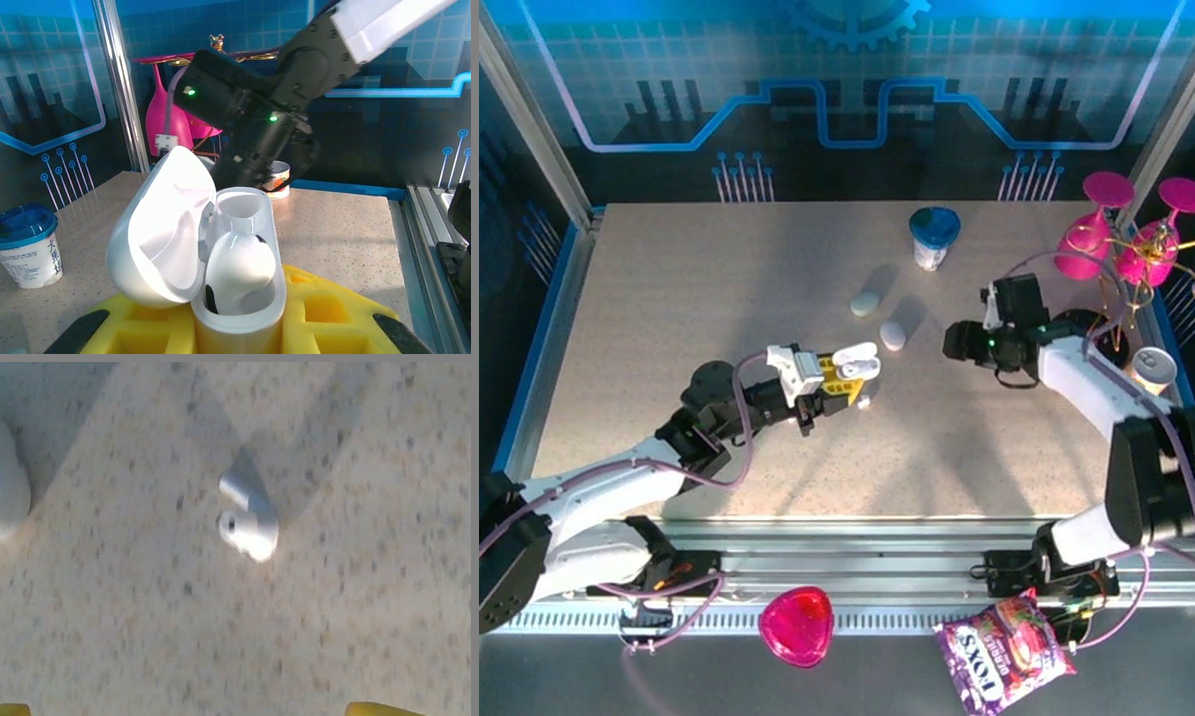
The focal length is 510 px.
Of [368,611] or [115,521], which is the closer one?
[368,611]

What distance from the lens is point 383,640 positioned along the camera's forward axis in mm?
168

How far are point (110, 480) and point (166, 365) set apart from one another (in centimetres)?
4.9

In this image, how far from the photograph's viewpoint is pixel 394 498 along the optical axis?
0.17 m

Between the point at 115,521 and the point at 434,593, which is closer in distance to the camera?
the point at 434,593

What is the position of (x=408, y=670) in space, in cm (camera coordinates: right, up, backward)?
(5.4, -4.2, -16.5)

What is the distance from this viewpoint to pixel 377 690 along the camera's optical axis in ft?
0.55

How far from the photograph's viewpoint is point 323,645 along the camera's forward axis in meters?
0.17

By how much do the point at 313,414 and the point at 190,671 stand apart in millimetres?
101

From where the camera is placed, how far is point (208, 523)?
184 mm

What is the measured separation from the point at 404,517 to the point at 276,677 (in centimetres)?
6.8

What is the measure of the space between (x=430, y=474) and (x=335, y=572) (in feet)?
0.14

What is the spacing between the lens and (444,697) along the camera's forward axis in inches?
6.39

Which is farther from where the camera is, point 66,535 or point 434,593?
point 66,535

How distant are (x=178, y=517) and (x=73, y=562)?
0.05 metres

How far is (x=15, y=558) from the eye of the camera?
0.20 m

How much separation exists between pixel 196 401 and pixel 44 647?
0.12 m

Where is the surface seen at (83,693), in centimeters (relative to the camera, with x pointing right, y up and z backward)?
(-6.0, -6.1, -19.2)

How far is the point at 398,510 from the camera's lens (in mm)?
169

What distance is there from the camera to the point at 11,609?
203mm

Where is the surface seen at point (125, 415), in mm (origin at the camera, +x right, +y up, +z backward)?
(-43, 49, -195)
